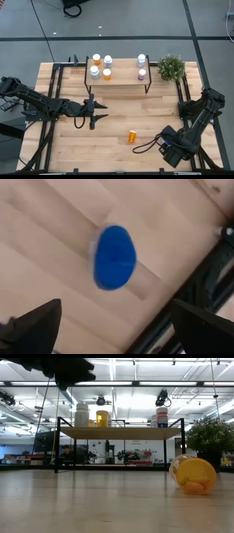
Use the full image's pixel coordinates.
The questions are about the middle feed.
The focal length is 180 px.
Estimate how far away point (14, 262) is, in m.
0.239
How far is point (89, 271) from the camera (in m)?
0.259
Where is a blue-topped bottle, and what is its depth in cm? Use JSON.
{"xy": [114, 257], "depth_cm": 17.2}
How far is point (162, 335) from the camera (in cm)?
28.9
